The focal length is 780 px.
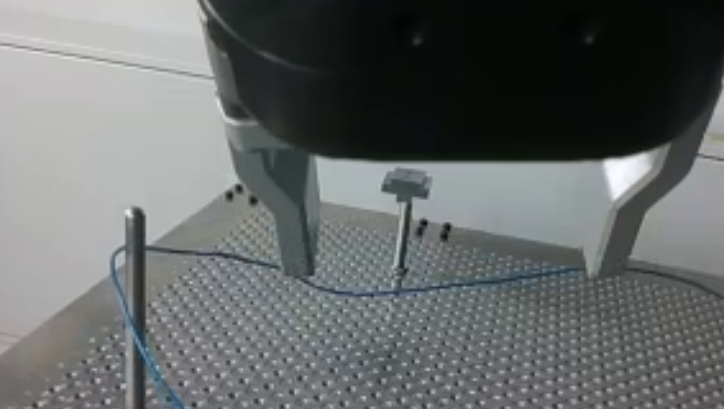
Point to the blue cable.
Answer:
[484,282]

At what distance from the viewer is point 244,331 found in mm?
672

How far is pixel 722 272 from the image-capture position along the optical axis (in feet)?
4.362

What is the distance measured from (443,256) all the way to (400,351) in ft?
0.705

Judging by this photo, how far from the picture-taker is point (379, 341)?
2.224 ft

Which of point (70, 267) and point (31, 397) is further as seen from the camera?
point (70, 267)

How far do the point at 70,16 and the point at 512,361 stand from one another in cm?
147.1

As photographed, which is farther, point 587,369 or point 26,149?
point 26,149

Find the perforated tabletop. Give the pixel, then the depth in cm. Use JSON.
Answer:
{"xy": [561, 397], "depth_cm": 62.1}

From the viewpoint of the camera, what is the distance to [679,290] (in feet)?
2.758

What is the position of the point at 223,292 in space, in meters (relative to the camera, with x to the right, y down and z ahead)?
(-0.129, 0.083, 0.734)

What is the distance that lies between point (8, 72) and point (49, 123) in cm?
12.1

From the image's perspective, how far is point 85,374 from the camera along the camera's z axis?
23.27 inches

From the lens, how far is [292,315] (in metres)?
0.705

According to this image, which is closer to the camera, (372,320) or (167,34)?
(372,320)

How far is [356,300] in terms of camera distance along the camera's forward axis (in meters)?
0.746

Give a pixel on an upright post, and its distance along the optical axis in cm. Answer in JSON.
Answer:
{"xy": [134, 315], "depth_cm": 51.2}

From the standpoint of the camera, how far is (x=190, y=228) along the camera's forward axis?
86.3cm

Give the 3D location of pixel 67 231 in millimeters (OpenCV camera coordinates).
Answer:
(-614, 57, 1658)

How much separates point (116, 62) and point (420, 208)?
635 mm
